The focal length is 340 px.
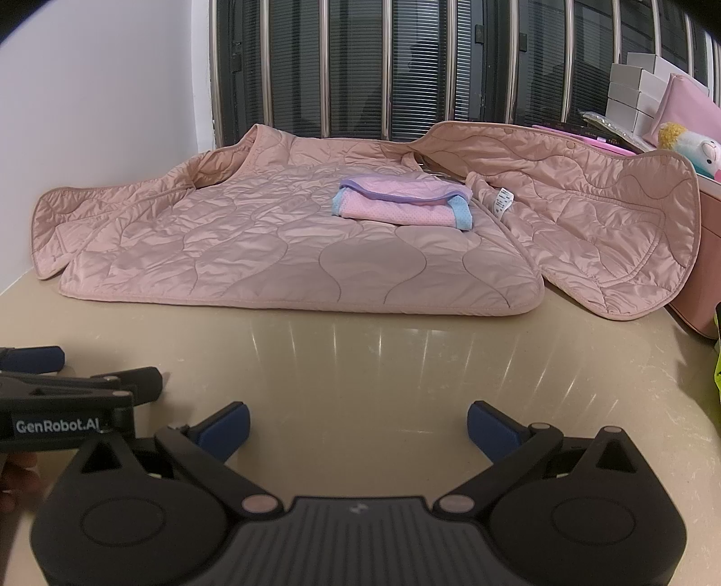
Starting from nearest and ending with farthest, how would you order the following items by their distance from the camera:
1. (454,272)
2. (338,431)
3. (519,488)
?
(519,488), (338,431), (454,272)

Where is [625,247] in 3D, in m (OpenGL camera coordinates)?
(0.285, 0.085, -0.270)

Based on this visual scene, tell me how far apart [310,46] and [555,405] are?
2.697 ft

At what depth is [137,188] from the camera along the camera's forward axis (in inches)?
20.66

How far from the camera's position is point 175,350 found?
0.642 ft

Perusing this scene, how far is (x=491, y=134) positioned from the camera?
429 millimetres

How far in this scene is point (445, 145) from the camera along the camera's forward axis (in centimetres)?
50.0

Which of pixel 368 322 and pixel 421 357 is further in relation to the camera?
pixel 368 322

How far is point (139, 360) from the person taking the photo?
18.7cm

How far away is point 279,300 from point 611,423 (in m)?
0.227

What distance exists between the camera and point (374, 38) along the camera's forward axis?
0.539 meters

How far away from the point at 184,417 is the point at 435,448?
0.127 meters

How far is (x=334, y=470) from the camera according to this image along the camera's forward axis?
0.136 metres

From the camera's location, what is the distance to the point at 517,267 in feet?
0.857

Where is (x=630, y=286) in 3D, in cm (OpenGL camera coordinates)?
(25.3, 3.7, -23.8)

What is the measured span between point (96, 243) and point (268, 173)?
34.4cm

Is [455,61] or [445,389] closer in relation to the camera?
[445,389]

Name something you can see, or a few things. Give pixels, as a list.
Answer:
- pink box (703,280)
- fluffy toy (690,149)
- pink bag (685,108)
